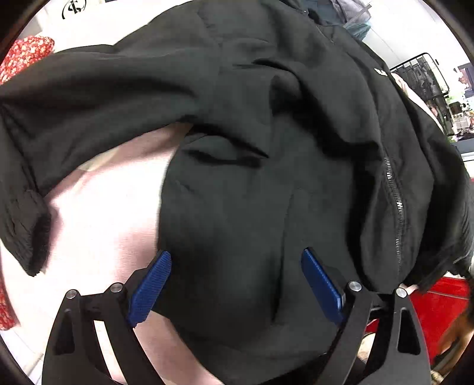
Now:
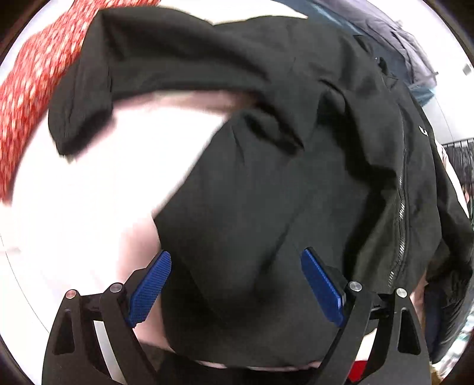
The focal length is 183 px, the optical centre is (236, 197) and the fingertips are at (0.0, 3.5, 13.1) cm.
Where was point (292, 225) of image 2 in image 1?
[287, 230]
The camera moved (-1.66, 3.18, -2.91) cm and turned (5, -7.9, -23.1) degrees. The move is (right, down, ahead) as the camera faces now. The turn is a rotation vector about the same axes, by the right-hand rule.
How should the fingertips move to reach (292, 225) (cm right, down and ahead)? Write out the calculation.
In image 1: (287, 230)
Lens distortion: small
With the camera's turn undone = (287, 230) rotated by (-5, 7.9, 23.1) degrees = (294, 272)
Disparity in y = 272 − 225 = 47 px
Pixels from centre = 272 − 197 = 75 px
Depth = (focal length × move down − pixels from centre × move ahead) / disparity = (183 × 3.18 − 75 × (-2.91)) / 47 = (581.94 − (-218.25)) / 47 = 800.19 / 47 = 17.0 cm
Right of the camera ≈ 5.4 cm
Down from the camera ≈ 2.7 cm
From the fingertips = (right, down, depth) − fingertips = (5.4, 2.7, 17.0) − (0.0, 3.5, 13.1) = (5.4, -0.8, 3.9) cm
Between the fingers? no
